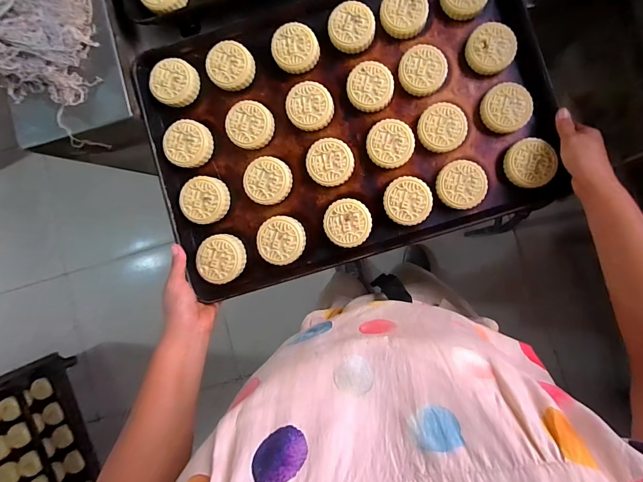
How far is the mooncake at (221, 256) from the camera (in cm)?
51.2
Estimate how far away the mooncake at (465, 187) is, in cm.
49.9
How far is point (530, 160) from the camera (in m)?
0.484
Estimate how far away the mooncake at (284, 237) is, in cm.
51.7
